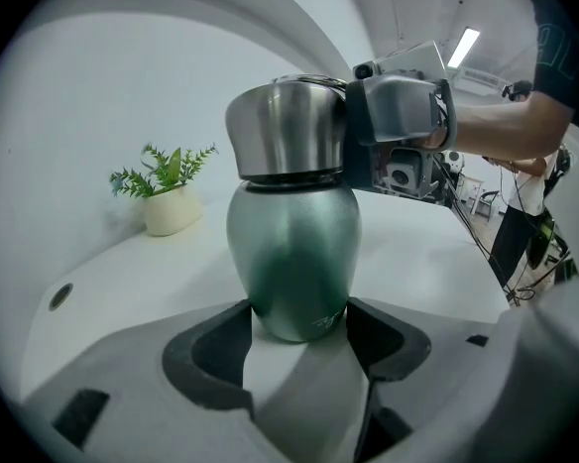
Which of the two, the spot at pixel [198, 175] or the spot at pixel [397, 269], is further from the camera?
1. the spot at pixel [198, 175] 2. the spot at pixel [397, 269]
1

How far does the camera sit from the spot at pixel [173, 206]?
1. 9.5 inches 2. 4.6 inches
1

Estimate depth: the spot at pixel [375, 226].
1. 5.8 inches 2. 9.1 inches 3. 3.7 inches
2

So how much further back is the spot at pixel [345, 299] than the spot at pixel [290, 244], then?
1.0 inches

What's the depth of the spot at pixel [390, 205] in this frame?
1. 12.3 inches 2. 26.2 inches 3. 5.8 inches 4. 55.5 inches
1

